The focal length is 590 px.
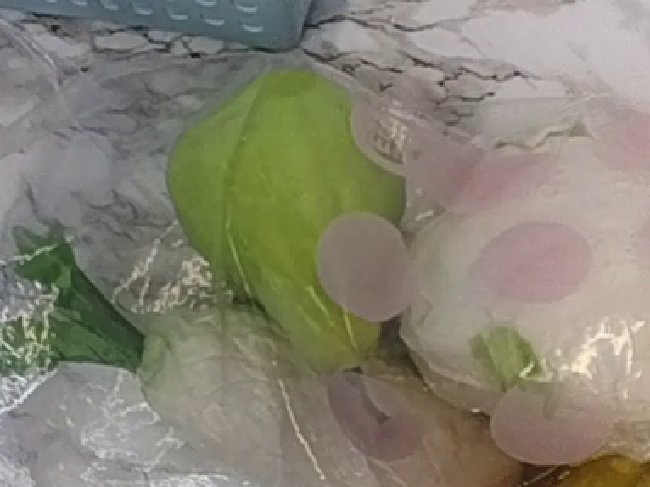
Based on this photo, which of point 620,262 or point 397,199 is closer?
point 620,262

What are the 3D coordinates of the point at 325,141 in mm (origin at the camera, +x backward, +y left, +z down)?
(-146, 0, -25)

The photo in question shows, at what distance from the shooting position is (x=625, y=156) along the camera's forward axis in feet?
0.490

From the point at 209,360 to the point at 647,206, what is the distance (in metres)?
0.124

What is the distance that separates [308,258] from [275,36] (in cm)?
11.3

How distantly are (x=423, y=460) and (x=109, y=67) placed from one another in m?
0.193

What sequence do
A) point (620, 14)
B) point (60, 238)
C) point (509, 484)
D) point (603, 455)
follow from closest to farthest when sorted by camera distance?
point (603, 455) → point (509, 484) → point (60, 238) → point (620, 14)

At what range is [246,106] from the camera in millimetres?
150

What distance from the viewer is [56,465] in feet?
0.645

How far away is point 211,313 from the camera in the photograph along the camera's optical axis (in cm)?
17.1

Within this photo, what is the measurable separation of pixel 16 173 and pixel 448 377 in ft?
0.617

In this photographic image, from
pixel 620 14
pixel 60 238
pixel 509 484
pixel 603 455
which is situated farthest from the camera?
pixel 620 14

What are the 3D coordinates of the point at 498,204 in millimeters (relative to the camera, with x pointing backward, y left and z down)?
(-150, -46, -10)

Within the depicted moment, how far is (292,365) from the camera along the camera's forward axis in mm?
149

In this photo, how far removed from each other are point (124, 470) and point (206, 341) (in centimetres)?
7.7

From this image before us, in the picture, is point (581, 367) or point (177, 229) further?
point (177, 229)

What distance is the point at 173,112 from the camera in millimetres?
222

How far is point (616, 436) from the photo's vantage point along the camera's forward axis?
114 millimetres

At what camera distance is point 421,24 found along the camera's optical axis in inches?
8.98

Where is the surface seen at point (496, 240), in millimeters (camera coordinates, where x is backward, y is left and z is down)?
(-137, -41, -1)

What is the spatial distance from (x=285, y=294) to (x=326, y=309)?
0.011 m

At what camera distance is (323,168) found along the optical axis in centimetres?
14.3

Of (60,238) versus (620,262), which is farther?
(60,238)
